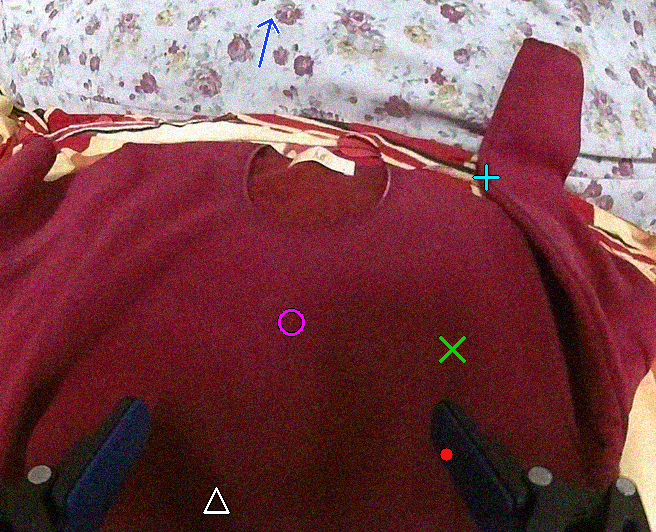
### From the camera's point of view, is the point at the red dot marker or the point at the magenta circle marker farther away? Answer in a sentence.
The farther one is the point at the magenta circle marker.

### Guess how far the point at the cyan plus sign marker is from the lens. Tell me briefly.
Roughly 258mm.

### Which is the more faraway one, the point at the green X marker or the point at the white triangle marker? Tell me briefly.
the point at the green X marker

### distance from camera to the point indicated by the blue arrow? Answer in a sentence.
That's 275mm.

